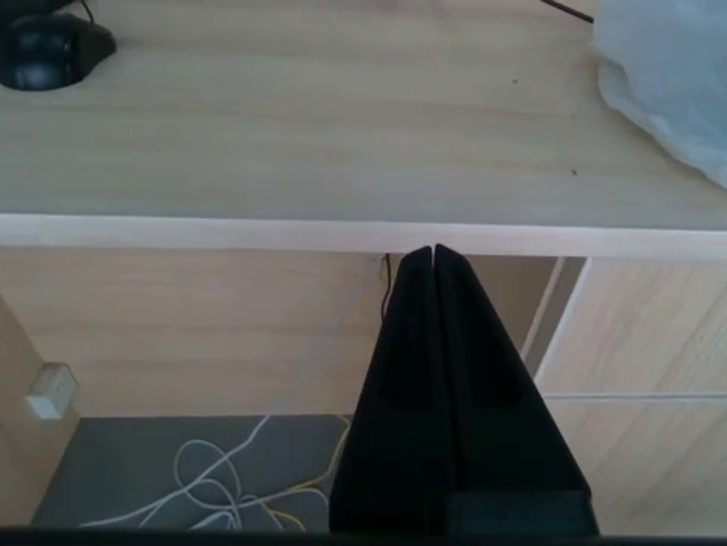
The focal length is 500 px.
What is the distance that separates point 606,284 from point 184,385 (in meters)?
1.096

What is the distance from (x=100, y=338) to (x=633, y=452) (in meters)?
1.021

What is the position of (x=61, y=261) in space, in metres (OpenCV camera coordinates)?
(-0.540, -0.020, 0.918)

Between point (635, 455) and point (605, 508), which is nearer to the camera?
point (635, 455)

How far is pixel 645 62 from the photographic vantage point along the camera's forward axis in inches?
12.91

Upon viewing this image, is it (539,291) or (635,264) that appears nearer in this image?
(635,264)

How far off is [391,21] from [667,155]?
253 millimetres

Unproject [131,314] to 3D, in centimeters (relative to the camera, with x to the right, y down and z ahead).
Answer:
(-46.4, 8.5, 102.0)

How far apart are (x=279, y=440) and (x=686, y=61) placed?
1149 mm

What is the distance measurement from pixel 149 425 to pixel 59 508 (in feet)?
0.780

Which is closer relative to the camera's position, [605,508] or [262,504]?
[605,508]

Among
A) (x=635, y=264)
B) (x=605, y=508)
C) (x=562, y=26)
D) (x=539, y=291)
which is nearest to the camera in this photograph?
(x=635, y=264)

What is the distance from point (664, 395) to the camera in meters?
0.374

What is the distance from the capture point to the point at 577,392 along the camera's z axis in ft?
1.210

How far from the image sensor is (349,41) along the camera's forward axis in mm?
400

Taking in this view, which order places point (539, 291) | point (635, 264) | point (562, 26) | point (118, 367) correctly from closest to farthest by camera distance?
point (635, 264), point (539, 291), point (562, 26), point (118, 367)

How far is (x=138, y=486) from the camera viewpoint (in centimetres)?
114.4

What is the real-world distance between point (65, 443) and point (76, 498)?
0.132 meters

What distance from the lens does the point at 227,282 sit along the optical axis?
966mm

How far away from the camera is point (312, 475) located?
3.791 feet

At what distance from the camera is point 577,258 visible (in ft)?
0.935

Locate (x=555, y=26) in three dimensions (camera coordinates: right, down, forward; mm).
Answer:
(177, -226, 438)

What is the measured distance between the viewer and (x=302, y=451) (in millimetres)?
1198
